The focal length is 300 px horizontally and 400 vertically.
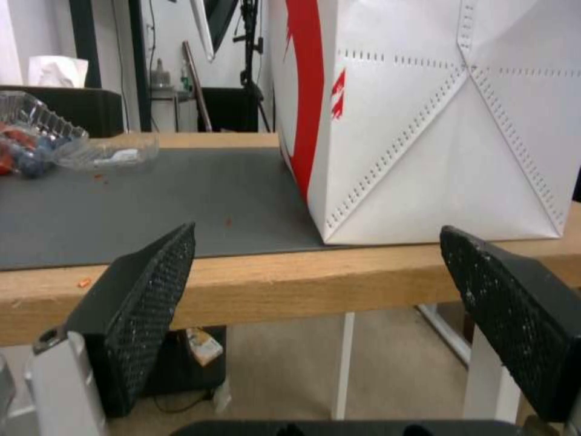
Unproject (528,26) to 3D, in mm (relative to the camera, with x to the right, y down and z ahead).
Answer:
(154, -94, 190)

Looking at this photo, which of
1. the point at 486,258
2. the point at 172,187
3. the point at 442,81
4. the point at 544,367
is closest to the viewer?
the point at 544,367

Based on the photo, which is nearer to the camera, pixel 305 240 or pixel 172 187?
pixel 305 240

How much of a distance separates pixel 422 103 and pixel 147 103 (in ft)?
4.718

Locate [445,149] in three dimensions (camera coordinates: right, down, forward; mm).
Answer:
(104, -35, 199)

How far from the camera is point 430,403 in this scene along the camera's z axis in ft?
3.873

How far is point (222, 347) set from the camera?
1.237 m

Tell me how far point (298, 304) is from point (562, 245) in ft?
0.649

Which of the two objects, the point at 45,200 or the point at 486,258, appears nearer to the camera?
the point at 486,258

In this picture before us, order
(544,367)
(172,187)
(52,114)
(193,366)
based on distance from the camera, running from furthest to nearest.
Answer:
(193,366) → (52,114) → (172,187) → (544,367)

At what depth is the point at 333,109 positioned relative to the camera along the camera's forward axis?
0.185m

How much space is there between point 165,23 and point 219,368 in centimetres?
225.7

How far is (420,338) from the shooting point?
151.2cm

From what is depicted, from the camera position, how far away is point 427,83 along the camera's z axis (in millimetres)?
189

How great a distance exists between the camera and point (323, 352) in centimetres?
135.4

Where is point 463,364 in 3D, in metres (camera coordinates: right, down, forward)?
(0.799, 0.515, 1.369)

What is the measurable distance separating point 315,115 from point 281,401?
3.544 feet

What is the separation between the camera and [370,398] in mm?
1182

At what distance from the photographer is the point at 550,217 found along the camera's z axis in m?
0.218

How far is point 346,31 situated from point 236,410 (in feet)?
3.652

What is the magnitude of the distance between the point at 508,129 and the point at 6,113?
61.9 centimetres

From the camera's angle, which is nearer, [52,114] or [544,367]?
[544,367]

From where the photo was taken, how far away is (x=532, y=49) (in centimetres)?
19.3
